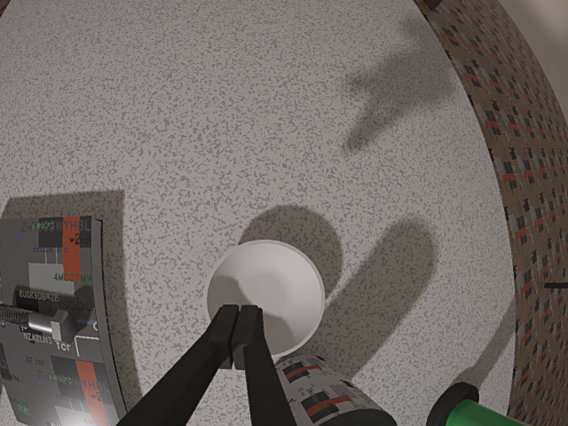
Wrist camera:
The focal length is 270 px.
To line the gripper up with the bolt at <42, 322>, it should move 6.7 inches to the left and 1.7 inches down.
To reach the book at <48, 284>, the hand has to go left.
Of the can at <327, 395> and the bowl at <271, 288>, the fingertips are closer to the can.
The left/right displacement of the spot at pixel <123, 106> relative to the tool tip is 5.5 inches to the left.
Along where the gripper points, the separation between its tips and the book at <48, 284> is 1.8 inches.
